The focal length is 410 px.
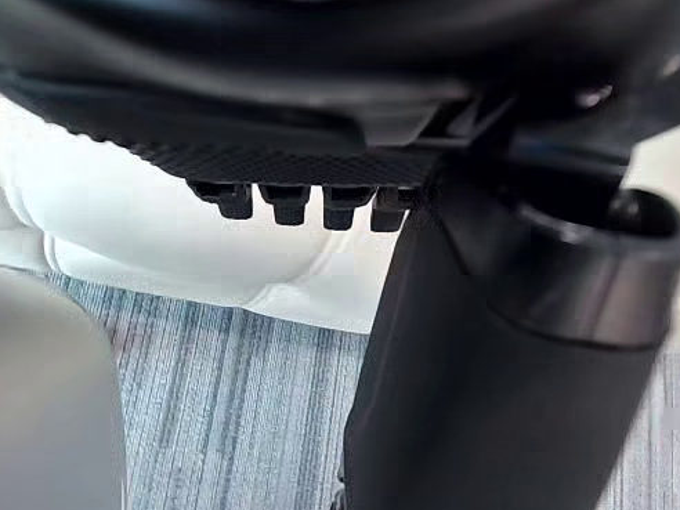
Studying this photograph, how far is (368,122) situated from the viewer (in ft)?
0.173

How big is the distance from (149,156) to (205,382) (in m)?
0.580

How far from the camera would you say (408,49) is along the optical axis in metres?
0.045

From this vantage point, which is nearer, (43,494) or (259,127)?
(259,127)

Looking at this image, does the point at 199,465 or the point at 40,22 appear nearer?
the point at 40,22

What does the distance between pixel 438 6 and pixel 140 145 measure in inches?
1.83

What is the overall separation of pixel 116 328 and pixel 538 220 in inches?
23.88

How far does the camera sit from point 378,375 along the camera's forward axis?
0.072 m

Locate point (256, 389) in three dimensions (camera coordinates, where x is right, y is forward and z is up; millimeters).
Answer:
(-129, 616, -206)

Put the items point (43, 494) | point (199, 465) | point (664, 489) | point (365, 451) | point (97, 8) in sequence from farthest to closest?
point (664, 489), point (199, 465), point (43, 494), point (365, 451), point (97, 8)

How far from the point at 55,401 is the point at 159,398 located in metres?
0.494

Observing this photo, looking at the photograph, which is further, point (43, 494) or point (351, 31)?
point (43, 494)

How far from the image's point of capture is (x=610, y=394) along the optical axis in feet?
0.159

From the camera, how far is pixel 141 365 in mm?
553

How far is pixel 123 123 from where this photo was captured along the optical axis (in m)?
0.056

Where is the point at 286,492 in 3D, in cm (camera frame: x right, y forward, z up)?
(-8.2, 61.3, -36.7)

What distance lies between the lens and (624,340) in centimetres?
4.7

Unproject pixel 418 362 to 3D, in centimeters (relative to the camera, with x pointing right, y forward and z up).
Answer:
(1.1, 6.0, -1.6)

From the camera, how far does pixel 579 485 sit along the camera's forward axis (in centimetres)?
5.3

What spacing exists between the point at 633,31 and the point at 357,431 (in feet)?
0.231

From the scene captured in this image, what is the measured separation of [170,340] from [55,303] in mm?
468

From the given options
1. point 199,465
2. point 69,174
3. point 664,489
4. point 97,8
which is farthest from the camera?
point 664,489

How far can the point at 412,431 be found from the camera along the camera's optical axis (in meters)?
0.061
